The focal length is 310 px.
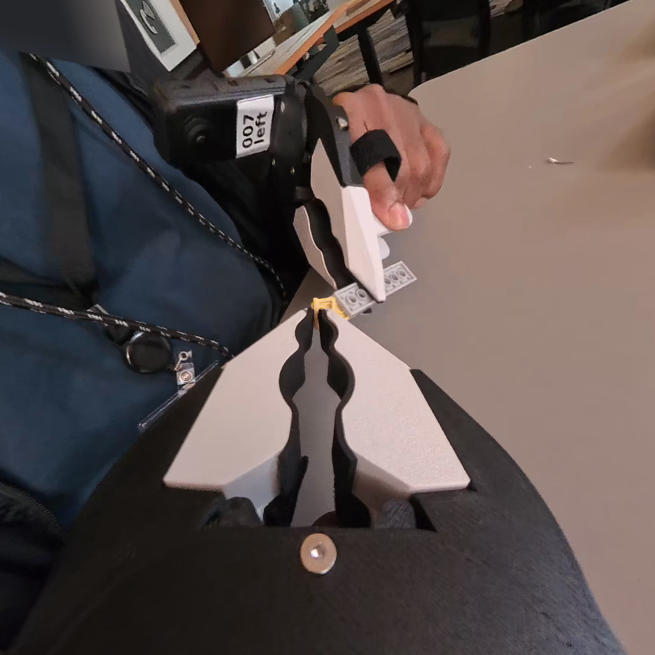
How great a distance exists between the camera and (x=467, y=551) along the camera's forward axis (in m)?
0.05

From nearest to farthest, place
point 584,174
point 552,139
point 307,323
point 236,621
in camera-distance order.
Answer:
1. point 236,621
2. point 307,323
3. point 584,174
4. point 552,139

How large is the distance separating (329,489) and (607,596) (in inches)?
5.01

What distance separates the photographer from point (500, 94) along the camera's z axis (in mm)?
388

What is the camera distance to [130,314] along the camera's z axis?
0.741ft

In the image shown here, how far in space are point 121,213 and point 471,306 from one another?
26.5 cm

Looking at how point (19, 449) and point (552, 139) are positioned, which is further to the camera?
point (552, 139)

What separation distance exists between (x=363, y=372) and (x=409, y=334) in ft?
0.48

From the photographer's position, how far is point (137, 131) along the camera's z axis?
24.0 centimetres

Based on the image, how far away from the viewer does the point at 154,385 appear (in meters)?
0.22

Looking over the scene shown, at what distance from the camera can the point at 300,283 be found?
35.3 centimetres

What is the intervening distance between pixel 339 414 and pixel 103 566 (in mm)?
54

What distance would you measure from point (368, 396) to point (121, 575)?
0.206 feet

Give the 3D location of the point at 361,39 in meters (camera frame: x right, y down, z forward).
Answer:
(0.220, -1.924, 2.184)

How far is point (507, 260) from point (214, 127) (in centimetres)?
22.3

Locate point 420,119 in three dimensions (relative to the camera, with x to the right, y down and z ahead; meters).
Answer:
(0.067, -0.150, 0.234)

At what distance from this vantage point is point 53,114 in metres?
0.20

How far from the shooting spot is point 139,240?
0.788ft

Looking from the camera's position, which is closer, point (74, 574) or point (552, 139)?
point (74, 574)

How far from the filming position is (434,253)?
0.899ft

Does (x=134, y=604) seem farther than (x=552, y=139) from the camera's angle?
No

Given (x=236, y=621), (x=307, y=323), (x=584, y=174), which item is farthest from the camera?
(x=584, y=174)

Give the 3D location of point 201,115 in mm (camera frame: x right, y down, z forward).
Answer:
(-77, -129, 194)
